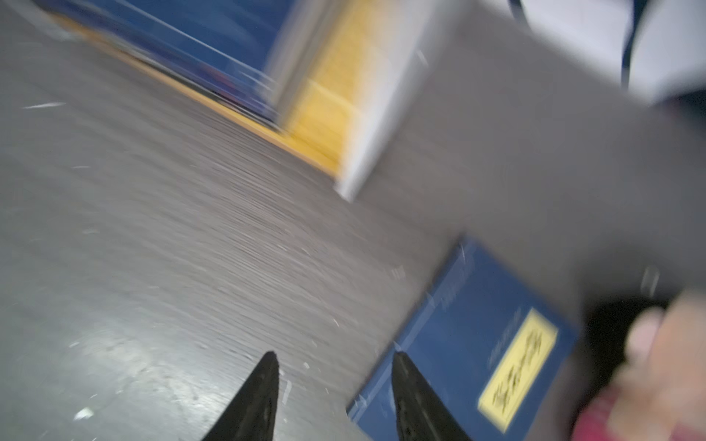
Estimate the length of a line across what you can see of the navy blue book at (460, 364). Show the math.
True span ≈ 13.5 cm
Edges: (404, 327), (535, 414)
Span in pixels = √((535 - 404)² + (414 - 327)²) = 157 px
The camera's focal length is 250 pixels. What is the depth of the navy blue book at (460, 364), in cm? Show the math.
Depth = focal length × true span / span in pixels = 250 × 13.5 / 157 = 21.5 cm
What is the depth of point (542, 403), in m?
0.23
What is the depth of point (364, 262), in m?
0.23
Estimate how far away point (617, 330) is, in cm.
22.0
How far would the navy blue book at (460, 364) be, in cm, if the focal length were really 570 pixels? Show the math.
Depth = focal length × true span / span in pixels = 570 × 13.5 / 157 = 49.0 cm
